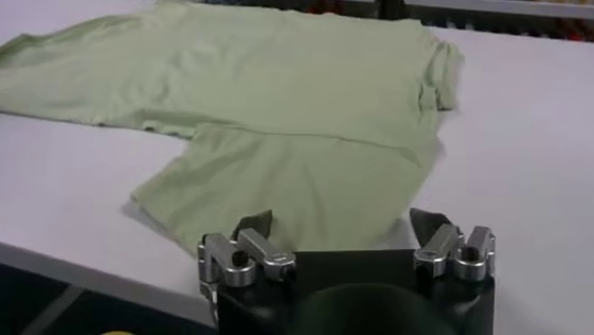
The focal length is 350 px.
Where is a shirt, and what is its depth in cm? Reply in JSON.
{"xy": [280, 93], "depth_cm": 40.0}
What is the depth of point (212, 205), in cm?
25.2
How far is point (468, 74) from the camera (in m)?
0.47
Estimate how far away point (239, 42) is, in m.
0.53
